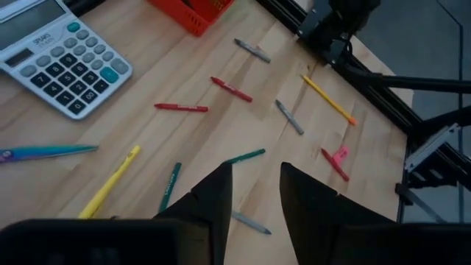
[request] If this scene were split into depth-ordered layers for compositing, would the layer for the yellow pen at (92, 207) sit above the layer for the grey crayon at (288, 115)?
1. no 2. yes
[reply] 2.
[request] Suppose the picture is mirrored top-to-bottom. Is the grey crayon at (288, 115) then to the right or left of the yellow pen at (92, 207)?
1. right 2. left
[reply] 1.
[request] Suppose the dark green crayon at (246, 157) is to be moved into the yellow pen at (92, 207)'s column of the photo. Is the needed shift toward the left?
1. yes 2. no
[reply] 1.
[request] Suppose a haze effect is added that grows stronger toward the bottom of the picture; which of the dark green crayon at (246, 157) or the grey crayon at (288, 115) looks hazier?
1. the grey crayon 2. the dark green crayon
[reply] 2.
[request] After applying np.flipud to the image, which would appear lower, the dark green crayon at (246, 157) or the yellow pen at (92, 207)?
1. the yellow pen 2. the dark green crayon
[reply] 2.
